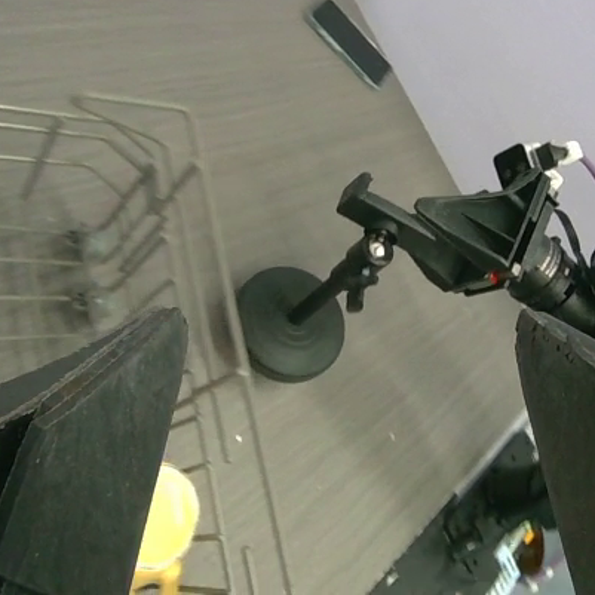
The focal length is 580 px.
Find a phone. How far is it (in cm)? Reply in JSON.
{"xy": [328, 22], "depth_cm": 84.2}
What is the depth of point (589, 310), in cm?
48.3
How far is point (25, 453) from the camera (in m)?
0.08
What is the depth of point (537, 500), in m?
0.64
